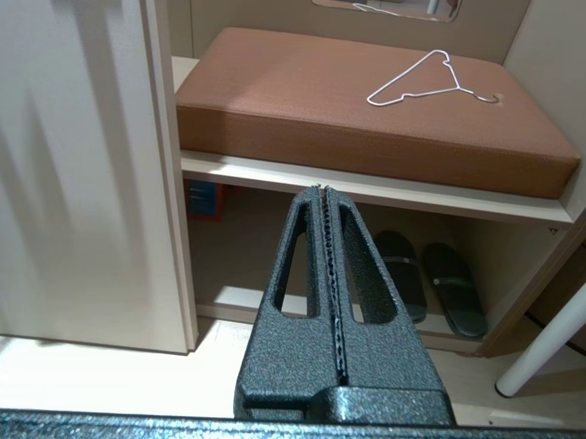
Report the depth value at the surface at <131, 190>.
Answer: Approx. 570 mm
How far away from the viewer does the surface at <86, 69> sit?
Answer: Approx. 456 mm
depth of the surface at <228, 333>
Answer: Approx. 908 mm
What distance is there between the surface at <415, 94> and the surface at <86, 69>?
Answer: Approx. 561 mm
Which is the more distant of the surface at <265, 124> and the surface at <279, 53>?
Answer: The surface at <279, 53>
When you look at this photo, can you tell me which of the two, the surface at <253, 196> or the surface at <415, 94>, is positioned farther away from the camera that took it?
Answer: The surface at <253, 196>
